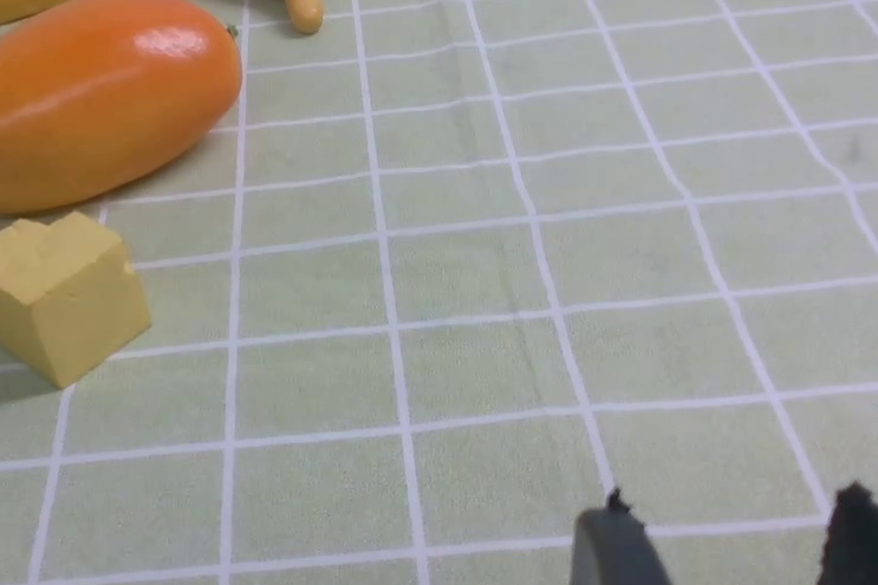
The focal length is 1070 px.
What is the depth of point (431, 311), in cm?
31.6
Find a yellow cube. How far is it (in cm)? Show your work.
Position in the image: (51, 275)
Opposite edges: (19, 221), (101, 362)
Size in pixels = sqrt((101 - 19)**2 + (362 - 221)**2) = 163 px
Real size ~ 4.7 cm
Distance from the camera = focal length * real size / size in pixels = 1070 * 4.7 / 163 = 30.9 cm
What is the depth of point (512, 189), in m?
0.353
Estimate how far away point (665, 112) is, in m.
0.373
